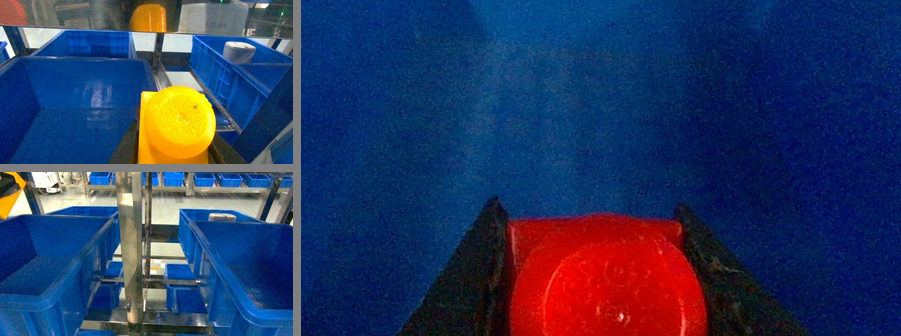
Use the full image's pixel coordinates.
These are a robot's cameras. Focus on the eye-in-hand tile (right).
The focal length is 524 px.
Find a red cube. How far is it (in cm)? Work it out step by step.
Position in the image: (604, 301)
Opposite edges: (509, 306), (706, 306)
Span in pixels = 706 - 509 = 197 px
Real span ≈ 2.8 cm
Depth = focal length × real span / span in pixels = 524 × 2.8 / 197 = 7.4 cm
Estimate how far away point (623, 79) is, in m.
0.469
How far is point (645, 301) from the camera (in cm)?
7.0
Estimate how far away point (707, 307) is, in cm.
7.3
